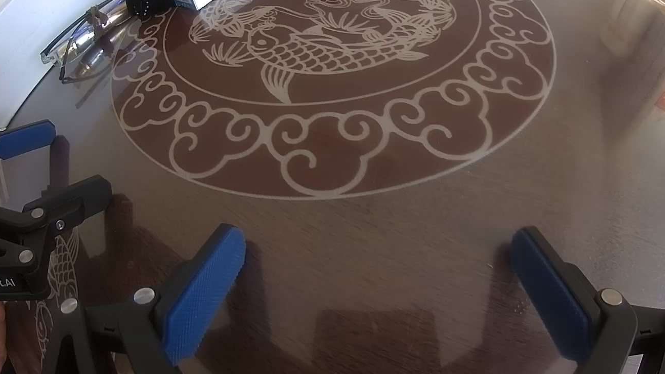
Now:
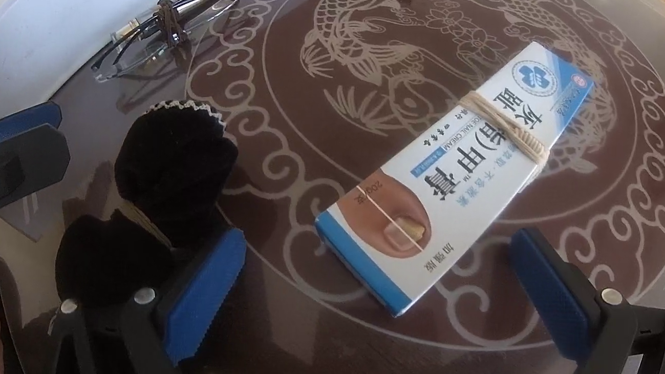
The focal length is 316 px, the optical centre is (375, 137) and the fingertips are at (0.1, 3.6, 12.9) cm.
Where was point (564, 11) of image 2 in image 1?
out of view
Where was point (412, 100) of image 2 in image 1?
[263, 40]
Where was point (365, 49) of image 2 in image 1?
[234, 17]
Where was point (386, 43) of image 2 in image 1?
[251, 9]
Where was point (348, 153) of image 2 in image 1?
[216, 84]
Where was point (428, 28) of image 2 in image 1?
out of view
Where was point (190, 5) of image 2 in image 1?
[113, 19]
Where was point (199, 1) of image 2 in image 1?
[119, 17]
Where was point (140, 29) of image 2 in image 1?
[75, 43]
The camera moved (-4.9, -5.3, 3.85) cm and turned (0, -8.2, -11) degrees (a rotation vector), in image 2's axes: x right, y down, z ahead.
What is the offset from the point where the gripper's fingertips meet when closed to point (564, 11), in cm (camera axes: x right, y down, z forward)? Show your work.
Match in image 1: out of view, so can't triangulate
Depth by eye ≈ 21.6 cm
Right of the camera ≈ 16.0 cm
Down from the camera ≈ -10.6 cm
Offset = (right, down, depth) - fingertips = (16.0, -10.6, 21.6) - (0.1, 3.6, 12.9) = (15.9, -14.2, 8.7) cm
Would closing now pinch that exact spot? no
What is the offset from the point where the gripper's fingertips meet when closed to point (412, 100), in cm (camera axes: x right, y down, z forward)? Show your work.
Match in image 1: (263, 40)
Lens distortion: too large to triangulate
Depth by eye ≈ 15.4 cm
Right of the camera = (x - centre x) · depth / focal length = (412 - 375) · 15.4 / 316 = 1.8 cm
Down from the camera = (y - centre y) · depth / focal length = (100 - 137) · 15.4 / 316 = -1.8 cm
Offset = (right, down, depth) - fingertips = (1.8, -1.8, 15.4) - (0.1, 3.6, 12.9) = (1.7, -5.4, 2.5) cm
Would closing now pinch that exact spot? no
